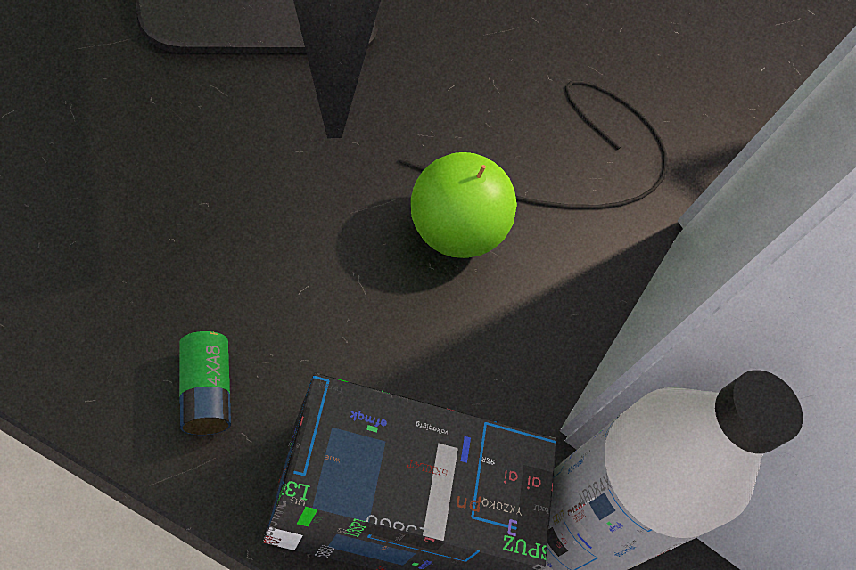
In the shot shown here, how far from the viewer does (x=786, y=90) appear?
0.75 metres

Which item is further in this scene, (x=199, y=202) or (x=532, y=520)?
(x=199, y=202)

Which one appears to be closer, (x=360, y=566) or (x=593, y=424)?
(x=360, y=566)

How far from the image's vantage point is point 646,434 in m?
0.37

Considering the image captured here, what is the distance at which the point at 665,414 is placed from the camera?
0.36 m

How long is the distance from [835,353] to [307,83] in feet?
1.29

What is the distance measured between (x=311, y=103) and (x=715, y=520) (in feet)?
1.25

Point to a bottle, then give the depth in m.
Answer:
(666, 472), 0.357 m

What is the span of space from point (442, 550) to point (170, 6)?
41.4 centimetres

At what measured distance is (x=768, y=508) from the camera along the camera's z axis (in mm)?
454

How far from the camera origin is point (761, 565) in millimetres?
493

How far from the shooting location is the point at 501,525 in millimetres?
402

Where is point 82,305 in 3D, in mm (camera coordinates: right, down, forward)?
(-193, 12, 481)

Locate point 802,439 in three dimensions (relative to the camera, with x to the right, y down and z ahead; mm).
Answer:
(176, 73, 403)

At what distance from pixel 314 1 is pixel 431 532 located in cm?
28.0

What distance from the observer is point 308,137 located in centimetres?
58.1

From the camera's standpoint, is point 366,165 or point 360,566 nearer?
point 360,566

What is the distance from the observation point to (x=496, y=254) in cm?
57.5
